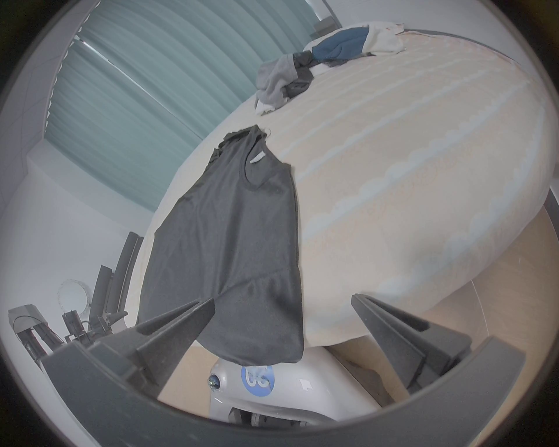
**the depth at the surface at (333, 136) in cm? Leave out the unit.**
18.0

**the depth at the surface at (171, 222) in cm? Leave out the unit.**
43.6

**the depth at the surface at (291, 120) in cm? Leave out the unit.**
27.8

